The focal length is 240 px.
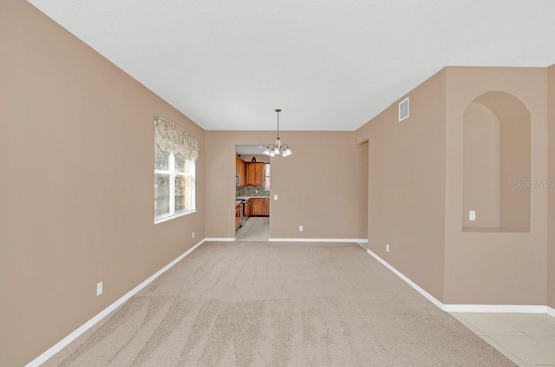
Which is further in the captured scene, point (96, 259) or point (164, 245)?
point (164, 245)

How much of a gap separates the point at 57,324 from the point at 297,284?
8.13 ft

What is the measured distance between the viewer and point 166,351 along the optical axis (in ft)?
6.32

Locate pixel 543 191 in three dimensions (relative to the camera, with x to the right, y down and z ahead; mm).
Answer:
(2825, 83, 2531)

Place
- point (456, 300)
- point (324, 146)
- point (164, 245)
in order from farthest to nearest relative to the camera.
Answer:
point (324, 146) → point (164, 245) → point (456, 300)

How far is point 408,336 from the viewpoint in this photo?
216cm

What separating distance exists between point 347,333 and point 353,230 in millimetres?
3662

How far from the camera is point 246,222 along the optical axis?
8359 millimetres

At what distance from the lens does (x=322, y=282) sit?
3348 millimetres

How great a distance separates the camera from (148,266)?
3.28 metres

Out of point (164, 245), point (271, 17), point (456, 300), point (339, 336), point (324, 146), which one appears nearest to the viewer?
point (271, 17)

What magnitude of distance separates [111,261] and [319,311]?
90.4 inches

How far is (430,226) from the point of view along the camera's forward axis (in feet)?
9.21

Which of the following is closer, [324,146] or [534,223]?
[534,223]

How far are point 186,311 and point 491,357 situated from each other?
9.03ft

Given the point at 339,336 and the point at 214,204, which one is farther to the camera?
the point at 214,204

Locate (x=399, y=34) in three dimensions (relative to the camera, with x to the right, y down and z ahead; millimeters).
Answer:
(1017, -1245, 1987)

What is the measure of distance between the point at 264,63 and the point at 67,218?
229cm

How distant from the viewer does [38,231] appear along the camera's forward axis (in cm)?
176

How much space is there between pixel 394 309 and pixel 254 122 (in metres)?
3.90

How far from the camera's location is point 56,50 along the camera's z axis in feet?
6.24

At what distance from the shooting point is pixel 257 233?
6.54 metres

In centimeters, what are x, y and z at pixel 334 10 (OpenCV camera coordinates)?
(41, -125, 172)
